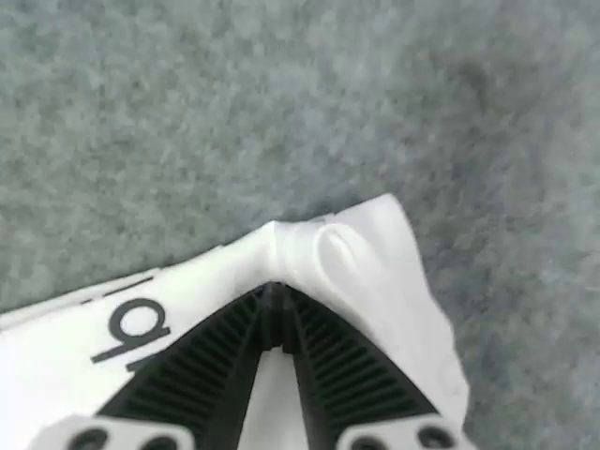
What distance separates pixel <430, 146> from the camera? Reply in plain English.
That's 134 mm.
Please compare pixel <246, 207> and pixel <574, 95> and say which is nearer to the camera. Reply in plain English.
It's pixel <246, 207>.
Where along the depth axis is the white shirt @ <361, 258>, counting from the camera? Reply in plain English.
It's 116 mm away.
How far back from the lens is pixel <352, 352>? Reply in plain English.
Pixel <352, 352> sits about 98 mm away.
